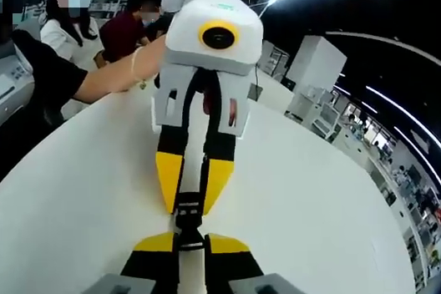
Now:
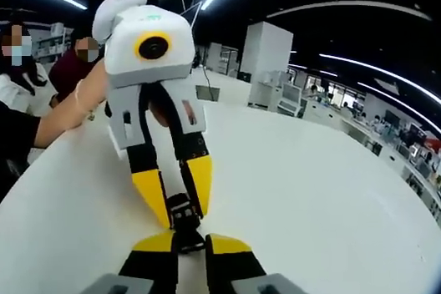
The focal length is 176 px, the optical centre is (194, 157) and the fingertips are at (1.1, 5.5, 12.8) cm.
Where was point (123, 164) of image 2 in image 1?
[153, 139]
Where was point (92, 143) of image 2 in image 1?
[132, 111]
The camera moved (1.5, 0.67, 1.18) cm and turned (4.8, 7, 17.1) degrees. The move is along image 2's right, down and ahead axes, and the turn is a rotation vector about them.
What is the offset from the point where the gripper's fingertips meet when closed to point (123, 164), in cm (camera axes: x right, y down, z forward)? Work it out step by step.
Same point in image 1: (153, 139)
Lens distortion: too large to triangulate
Estimated depth: about 20.7 cm
Right of the camera: about -9.0 cm
Down from the camera: about 0.8 cm
Offset = (right, down, depth) - fingertips = (-9.0, 0.8, 20.7) - (1.1, 5.5, 12.8) = (-10.1, -4.7, 7.9) cm
Between the fingers? no
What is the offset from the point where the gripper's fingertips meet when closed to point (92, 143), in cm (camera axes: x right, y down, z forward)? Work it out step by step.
Same point in image 1: (132, 111)
Lens distortion: too large to triangulate
Estimated depth: about 24.2 cm
Right of the camera: about -16.1 cm
Down from the camera: about -2.3 cm
Offset = (right, down, depth) - fingertips = (-16.1, -2.3, 24.2) - (1.1, 5.5, 12.8) = (-17.2, -7.8, 11.4) cm
Between the fingers? no
